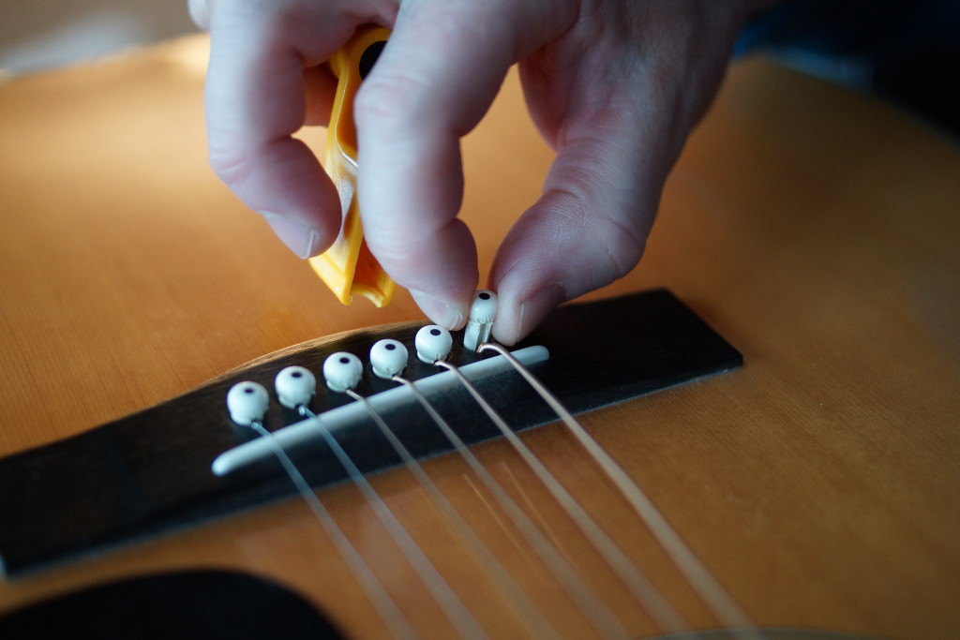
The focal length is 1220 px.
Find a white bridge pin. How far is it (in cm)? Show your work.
Pixel: (480, 320)
Edges: (472, 350), (487, 290)
Size in the image = √((487 - 472)² + (350 - 290)²) = 62 px
Physical size ≈ 1.3 cm
Depth = focal length · physical size / size in the image = 1220 · 1.3 / 62 = 25.6 cm
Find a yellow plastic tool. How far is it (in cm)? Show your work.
Pixel: (343, 171)
Edges: (349, 304), (358, 31)
Size in the image = √((358 - 349)² + (304 - 31)²) = 273 px
Physical size ≈ 6.1 cm
Depth = focal length · physical size / size in the image = 1220 · 6.1 / 273 = 27.3 cm
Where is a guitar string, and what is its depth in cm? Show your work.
Pixel: (585, 523)
Edges: (442, 360), (679, 631)
Size in the image = √((679 - 442)² + (631 - 360)²) = 360 px
Physical size ≈ 6.6 cm
Depth = focal length · physical size / size in the image = 1220 · 6.6 / 360 = 22.4 cm
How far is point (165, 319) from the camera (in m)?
0.279
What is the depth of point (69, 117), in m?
0.363
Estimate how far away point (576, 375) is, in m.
0.264
